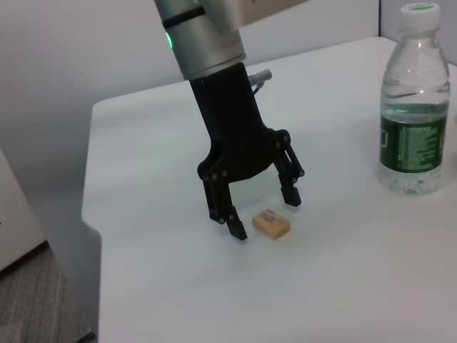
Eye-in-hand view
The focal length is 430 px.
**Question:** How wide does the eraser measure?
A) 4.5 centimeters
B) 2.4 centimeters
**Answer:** B)

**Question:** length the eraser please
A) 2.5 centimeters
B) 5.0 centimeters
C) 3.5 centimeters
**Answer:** C)

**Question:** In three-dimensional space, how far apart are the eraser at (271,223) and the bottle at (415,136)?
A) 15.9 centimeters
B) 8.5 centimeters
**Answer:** A)

